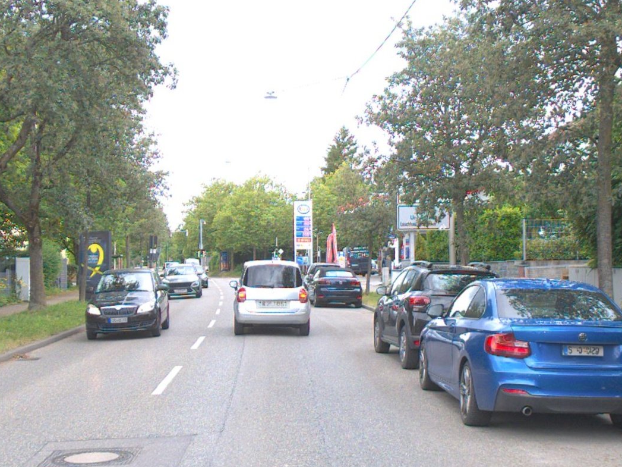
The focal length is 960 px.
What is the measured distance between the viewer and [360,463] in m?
7.33

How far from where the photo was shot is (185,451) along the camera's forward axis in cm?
796

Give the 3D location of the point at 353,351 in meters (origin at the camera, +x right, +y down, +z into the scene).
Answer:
(0.74, 1.98, 16.80)

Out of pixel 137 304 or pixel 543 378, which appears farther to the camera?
pixel 137 304

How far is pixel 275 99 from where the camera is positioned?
130ft

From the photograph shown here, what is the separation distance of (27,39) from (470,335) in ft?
45.6

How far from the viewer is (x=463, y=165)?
22.4 meters

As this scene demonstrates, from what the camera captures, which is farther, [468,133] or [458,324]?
[468,133]

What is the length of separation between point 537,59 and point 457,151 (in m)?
7.76

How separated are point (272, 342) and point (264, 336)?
5.36ft

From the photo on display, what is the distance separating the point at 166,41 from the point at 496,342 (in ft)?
48.3

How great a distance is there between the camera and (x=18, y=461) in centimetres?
780

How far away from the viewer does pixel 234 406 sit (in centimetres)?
1027

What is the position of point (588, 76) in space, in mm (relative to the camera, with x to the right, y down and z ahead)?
(3920, -2113, 13670)

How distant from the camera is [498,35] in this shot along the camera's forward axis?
14259mm

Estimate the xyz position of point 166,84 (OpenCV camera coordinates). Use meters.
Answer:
(-3.40, -3.31, 22.52)

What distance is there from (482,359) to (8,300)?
95.4ft

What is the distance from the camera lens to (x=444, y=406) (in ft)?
34.8

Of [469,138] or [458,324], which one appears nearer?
[458,324]

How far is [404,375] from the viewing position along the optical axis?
44.2ft

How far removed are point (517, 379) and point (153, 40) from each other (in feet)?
49.6

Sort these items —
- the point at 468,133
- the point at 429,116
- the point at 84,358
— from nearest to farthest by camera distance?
the point at 84,358 < the point at 429,116 < the point at 468,133

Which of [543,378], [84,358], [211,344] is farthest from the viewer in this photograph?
[211,344]
